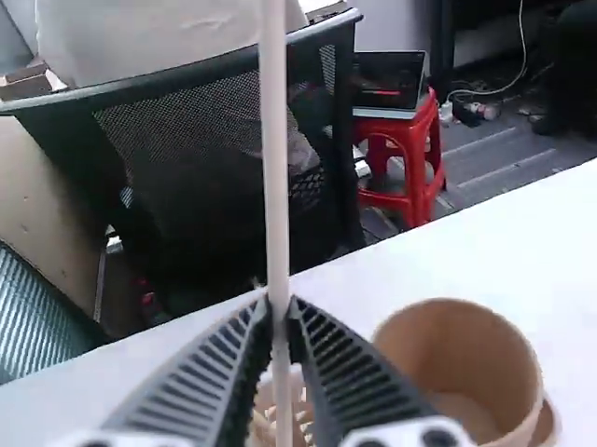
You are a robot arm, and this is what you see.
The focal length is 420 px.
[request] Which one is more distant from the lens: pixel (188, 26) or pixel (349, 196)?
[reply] pixel (349, 196)
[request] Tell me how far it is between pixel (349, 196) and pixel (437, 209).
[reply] about 85.6 cm
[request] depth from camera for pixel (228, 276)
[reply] about 83.2 cm
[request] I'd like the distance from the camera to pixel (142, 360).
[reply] about 47.3 cm
